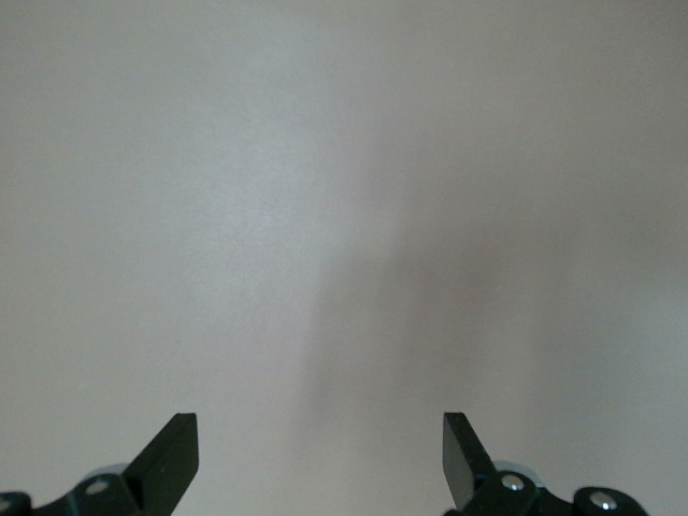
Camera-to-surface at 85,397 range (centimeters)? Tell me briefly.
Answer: 38.8 cm or so.
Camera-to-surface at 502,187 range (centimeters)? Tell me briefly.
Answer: 39.6 cm or so.
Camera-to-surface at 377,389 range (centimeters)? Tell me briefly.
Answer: 40.3 cm or so.
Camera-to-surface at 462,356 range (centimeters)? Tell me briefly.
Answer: 40.5 cm or so.
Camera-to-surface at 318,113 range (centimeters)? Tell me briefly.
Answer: 38.2 cm or so.
